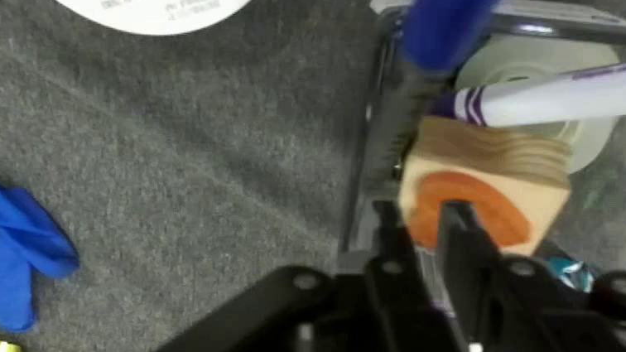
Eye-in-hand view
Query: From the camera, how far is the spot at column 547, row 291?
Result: 4.7 inches.
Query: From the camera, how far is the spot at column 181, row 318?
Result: 12.4 inches.
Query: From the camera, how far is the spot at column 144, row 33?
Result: 8.7 inches.
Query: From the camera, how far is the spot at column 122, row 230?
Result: 11.3 inches.
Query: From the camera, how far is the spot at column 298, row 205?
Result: 11.1 inches.
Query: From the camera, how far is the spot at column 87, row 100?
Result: 10.0 inches.
